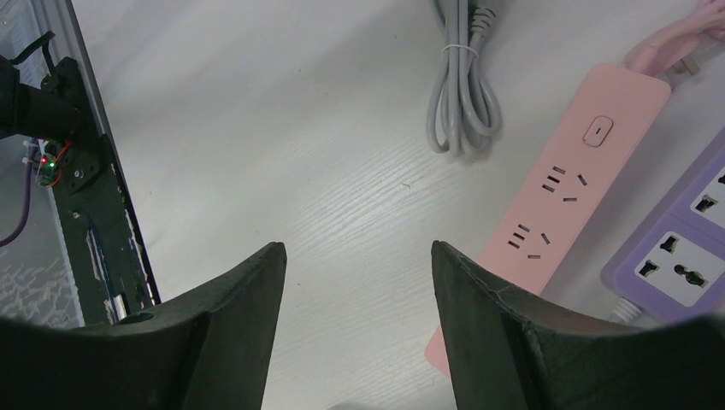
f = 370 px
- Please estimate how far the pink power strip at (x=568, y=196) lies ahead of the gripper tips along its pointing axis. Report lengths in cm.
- About 6.7 cm, forward only.
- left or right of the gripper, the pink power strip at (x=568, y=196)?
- right
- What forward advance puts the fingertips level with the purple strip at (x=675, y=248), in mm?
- About 39 mm along the axis.
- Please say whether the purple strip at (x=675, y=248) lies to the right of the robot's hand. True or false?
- True
